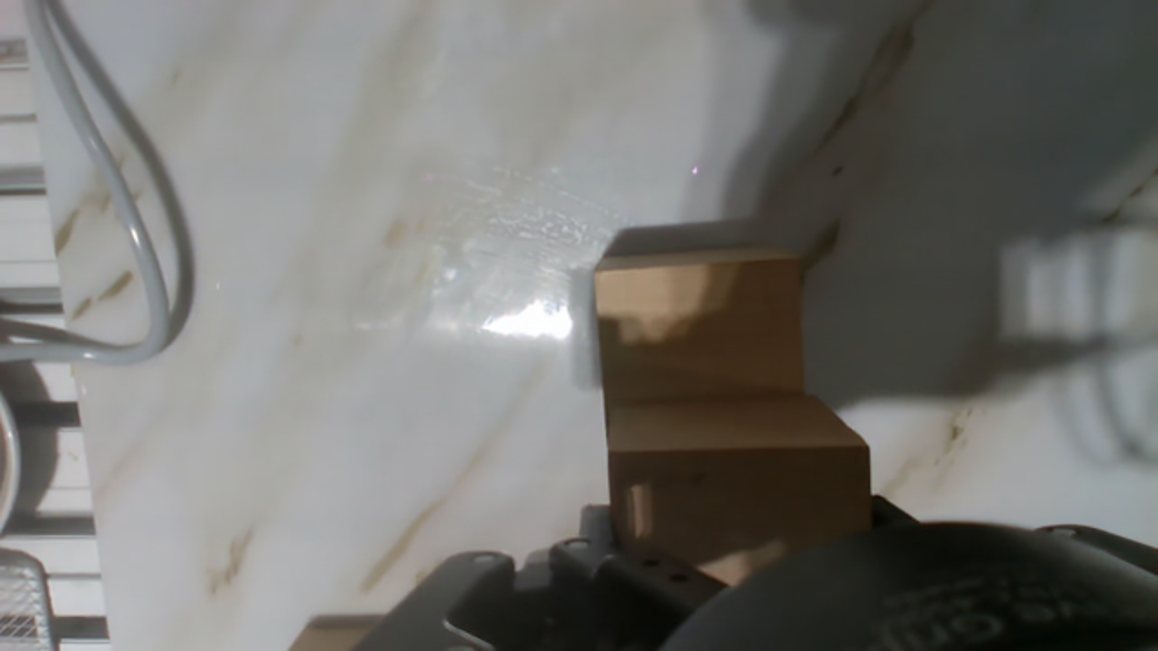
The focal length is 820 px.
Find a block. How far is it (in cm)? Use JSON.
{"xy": [737, 472], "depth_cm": 17.0}
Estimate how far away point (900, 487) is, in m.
0.31
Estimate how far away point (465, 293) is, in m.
0.30
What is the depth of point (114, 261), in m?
0.31
